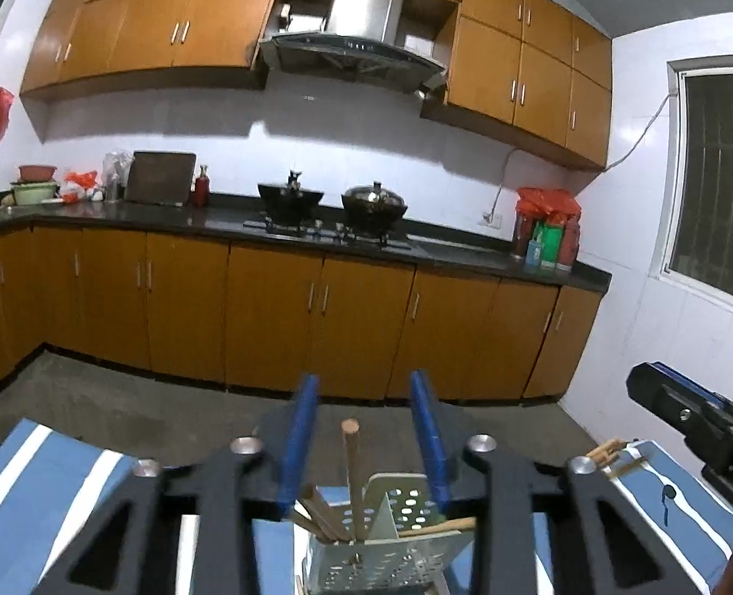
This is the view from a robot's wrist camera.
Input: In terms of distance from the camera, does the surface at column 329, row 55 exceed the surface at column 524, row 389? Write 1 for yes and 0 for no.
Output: 0
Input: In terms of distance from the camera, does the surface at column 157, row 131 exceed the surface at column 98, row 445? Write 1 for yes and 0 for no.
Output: 1
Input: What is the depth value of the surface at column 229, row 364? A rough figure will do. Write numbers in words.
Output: One hundred forty-one centimetres.
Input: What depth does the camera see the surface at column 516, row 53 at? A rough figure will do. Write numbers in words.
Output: One hundred thirty-two centimetres.
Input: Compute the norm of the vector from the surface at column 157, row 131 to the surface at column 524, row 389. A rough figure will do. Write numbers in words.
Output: Two hundred fifty-six centimetres.
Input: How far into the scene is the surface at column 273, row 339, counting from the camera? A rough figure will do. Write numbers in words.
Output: One hundred forty centimetres.
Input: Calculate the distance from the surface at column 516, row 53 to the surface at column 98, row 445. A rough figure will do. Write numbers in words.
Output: Two hundred sixty-two centimetres.
